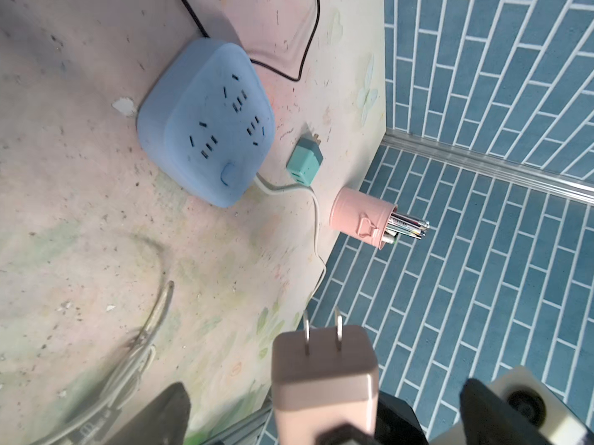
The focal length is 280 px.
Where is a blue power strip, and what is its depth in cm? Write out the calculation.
Pixel: (206, 127)
Edge pixels: (159, 78), (265, 156)
Apparent span = √((265 − 159)² + (156 − 78)²) = 132 px
Real span ≈ 9.7 cm
Distance from the camera = focal length × real span / apparent span = 280 × 9.7 / 132 = 20.6 cm
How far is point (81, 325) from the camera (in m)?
0.20
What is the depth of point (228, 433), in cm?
49.1
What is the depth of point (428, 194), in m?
0.72
